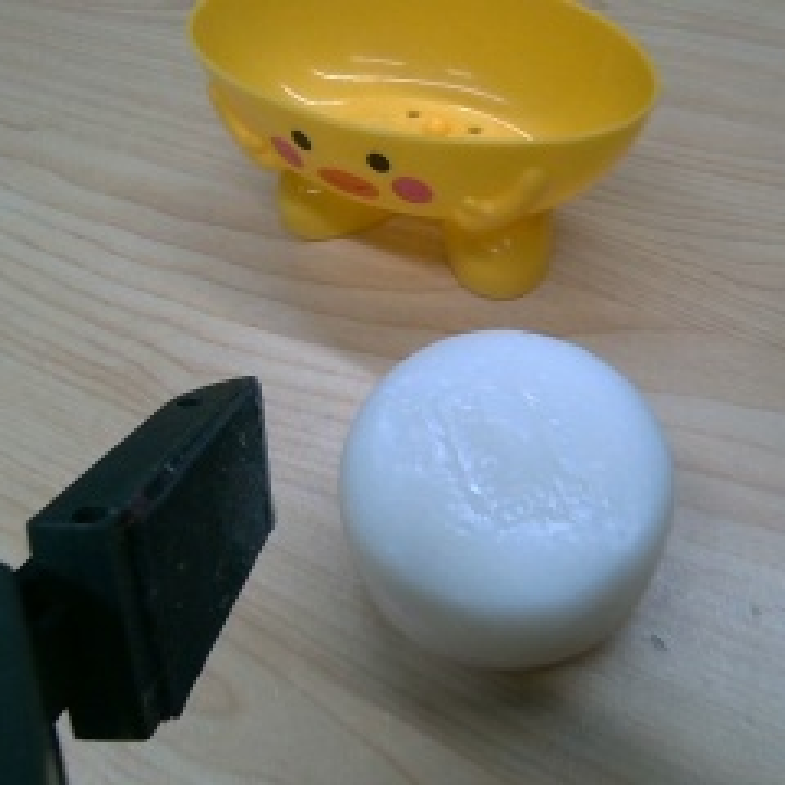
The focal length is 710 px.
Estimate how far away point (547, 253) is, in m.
0.204
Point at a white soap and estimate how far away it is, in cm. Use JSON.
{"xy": [505, 492], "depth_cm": 12.7}
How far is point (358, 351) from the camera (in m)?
0.193
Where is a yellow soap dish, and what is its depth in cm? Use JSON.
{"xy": [426, 109], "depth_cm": 21.4}
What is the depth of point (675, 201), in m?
0.225
